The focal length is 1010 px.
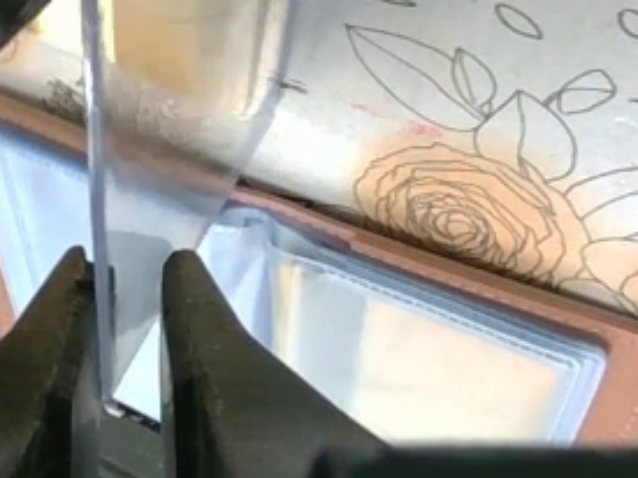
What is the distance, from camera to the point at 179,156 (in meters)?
0.15

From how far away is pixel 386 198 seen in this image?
0.19 m

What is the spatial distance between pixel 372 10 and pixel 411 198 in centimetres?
4.1

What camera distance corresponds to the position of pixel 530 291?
18.6 centimetres

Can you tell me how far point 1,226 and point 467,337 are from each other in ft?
0.37

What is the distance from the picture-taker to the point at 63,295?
117 mm

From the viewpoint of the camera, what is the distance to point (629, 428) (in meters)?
0.20

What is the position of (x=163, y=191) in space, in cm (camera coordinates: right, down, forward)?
(-2.4, -0.7, 15.1)

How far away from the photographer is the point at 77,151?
204 millimetres

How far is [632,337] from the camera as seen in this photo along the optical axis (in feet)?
0.60

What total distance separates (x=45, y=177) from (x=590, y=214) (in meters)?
0.11

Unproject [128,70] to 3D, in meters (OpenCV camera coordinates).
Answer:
(-0.025, -0.022, 0.127)

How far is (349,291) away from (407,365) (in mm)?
22

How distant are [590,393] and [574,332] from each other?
0.01 meters

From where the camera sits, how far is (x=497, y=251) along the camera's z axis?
0.608ft

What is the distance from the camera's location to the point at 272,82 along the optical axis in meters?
0.17

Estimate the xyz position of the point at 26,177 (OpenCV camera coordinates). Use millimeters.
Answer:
(-64, -13, 214)
